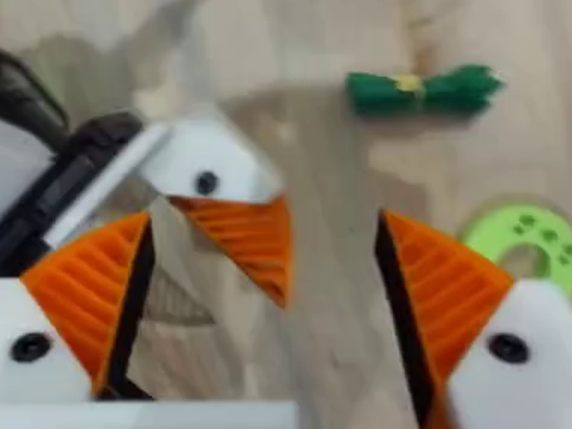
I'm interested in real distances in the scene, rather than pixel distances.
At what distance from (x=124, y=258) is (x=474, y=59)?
324mm

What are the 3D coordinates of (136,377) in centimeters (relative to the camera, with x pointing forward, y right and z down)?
(45.4, -12.4, 13.5)

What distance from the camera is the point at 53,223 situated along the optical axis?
0.738ft

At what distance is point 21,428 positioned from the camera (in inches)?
3.85

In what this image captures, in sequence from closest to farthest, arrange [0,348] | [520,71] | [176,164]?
[0,348] < [176,164] < [520,71]

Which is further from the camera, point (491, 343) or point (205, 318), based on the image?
point (205, 318)

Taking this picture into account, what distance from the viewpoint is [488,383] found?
114mm

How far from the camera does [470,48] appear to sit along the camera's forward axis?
394mm

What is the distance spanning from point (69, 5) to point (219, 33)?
11.2cm

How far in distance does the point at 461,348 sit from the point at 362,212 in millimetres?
297

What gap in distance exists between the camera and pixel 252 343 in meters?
0.445

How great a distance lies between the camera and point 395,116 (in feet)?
1.327

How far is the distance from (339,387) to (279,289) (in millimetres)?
225

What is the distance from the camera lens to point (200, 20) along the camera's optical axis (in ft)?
1.287

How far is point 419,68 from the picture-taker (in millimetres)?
397

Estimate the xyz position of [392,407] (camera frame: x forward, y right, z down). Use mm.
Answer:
(453, 85, 155)

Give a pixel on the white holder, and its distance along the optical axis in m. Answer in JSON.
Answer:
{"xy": [203, 179], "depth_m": 0.235}

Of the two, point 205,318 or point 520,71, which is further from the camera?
point 205,318
